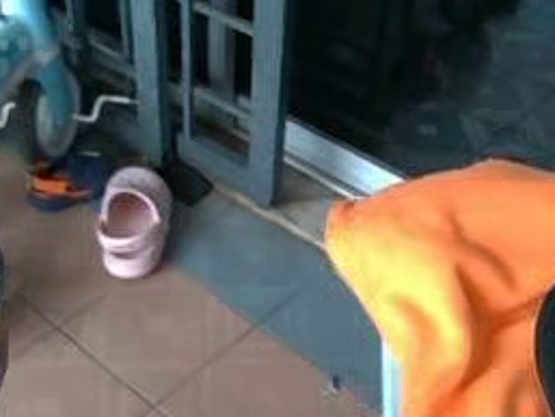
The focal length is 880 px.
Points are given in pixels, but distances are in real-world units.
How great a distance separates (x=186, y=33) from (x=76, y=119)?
0.771 feet

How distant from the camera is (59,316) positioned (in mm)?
1160

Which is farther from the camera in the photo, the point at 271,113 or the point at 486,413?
the point at 271,113

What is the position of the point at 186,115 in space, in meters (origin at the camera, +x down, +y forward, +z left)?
(-0.139, 1.326, 0.138)

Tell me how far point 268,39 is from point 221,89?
0.166m

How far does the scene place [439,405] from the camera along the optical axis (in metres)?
0.304

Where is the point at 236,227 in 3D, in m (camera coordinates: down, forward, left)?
(0.029, 1.291, 0.062)

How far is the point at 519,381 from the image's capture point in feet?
0.997

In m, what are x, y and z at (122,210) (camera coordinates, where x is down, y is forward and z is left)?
(0.003, 1.255, 0.224)

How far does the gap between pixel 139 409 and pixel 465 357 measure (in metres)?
0.805

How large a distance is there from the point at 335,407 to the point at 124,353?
0.279 metres

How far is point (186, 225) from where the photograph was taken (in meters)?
1.294

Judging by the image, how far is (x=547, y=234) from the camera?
1.101 ft

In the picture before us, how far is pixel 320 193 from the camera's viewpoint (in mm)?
1341

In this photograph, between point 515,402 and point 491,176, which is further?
point 491,176

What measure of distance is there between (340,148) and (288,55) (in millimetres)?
210

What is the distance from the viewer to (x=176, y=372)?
1.097 m

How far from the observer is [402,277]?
0.329 m

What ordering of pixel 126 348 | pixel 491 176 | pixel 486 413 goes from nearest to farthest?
pixel 486 413
pixel 491 176
pixel 126 348

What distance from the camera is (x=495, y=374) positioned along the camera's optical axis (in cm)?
30.7

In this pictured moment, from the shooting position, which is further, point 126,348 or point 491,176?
point 126,348

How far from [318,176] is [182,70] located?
0.857ft

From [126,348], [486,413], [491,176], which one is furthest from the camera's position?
[126,348]
